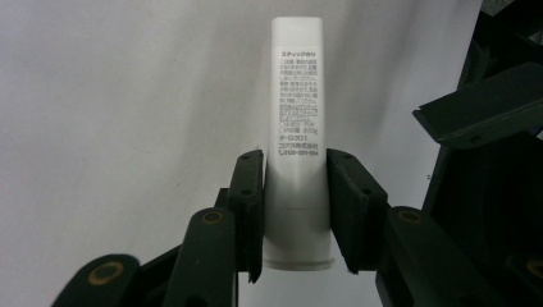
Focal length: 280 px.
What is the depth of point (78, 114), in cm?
14.3
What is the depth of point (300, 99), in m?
0.082
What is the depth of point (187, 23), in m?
0.152
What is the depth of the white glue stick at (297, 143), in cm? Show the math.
Physical size: about 1.6 cm
Endpoints: (269, 143), (324, 143)
Apparent size = 324 - 269 = 55 px
Depth = focal length * physical size / apparent size = 280 * 1.6 / 55 = 8.1 cm
